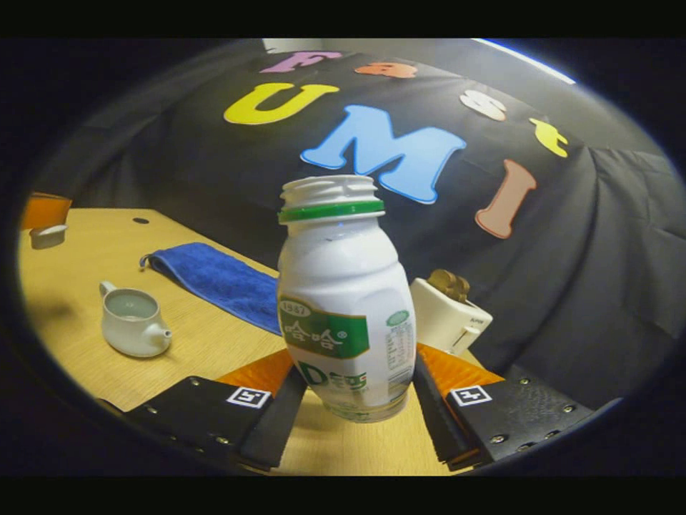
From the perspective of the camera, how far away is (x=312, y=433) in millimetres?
131

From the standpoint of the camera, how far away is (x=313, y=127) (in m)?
0.436

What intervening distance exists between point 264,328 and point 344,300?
0.824 feet

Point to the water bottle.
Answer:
(344, 300)

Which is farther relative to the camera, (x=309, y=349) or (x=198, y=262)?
(x=198, y=262)

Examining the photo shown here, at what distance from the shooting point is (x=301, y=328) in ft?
0.262

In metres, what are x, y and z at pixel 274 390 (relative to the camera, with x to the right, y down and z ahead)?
(-0.031, 0.067, 0.075)

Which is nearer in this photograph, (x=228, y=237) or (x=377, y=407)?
(x=377, y=407)

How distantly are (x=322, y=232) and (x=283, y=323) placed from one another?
0.157 ft

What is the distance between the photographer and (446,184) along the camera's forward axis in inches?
18.16

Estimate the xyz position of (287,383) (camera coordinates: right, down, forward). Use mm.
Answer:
(-28, 69, 86)

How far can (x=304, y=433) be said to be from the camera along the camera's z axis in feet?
0.420

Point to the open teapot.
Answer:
(133, 323)

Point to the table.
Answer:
(80, 250)

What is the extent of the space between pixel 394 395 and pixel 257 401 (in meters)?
0.079

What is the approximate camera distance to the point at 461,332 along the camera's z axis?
317 mm

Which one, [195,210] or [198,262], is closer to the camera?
[198,262]

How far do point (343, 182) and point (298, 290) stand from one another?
0.158 ft

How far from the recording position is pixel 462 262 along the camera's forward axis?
1.653 feet

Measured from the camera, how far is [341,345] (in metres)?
0.075
